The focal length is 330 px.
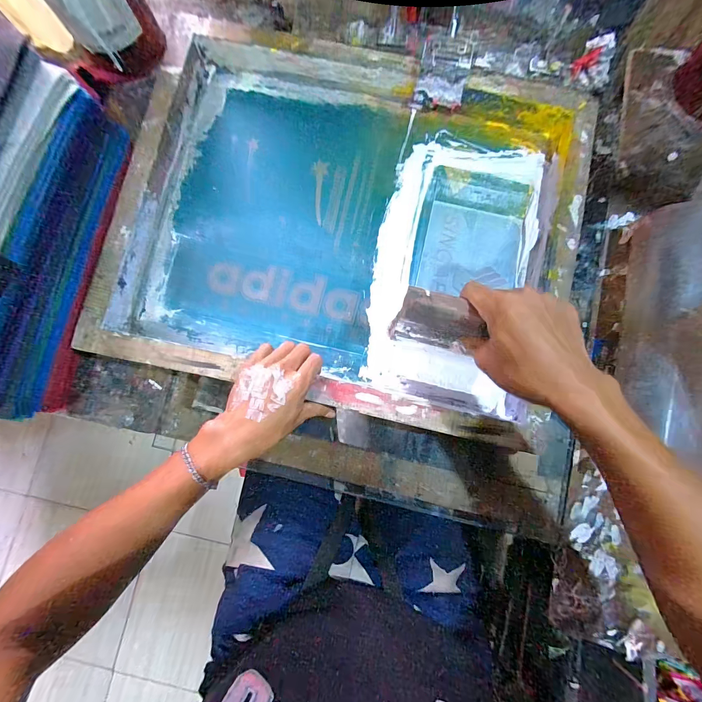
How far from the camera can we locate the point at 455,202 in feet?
1.47

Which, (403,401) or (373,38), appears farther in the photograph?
(373,38)

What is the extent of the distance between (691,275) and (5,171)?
688 mm

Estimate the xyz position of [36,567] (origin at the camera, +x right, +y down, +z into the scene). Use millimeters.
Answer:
(-253, 174, 265)

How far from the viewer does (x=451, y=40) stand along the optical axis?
0.42 meters

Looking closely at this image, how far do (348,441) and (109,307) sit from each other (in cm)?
68.7

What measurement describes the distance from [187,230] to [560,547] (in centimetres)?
61.9

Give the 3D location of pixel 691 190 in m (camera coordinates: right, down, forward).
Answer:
(0.425, -0.200, 0.420)

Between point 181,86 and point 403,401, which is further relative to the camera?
point 181,86

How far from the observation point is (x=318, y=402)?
1.246ft

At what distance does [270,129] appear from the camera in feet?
1.56

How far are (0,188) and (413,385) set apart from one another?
0.46 m

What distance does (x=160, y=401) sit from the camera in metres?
0.44

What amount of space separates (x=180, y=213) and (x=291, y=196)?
0.15 meters

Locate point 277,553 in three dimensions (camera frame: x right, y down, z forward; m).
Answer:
(-0.095, 0.262, 0.422)

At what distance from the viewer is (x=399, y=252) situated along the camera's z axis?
1.462ft

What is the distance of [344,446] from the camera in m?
0.43

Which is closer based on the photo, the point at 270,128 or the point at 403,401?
the point at 403,401

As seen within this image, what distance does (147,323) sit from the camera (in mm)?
444

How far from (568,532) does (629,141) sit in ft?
1.68

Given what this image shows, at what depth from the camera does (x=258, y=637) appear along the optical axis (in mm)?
368
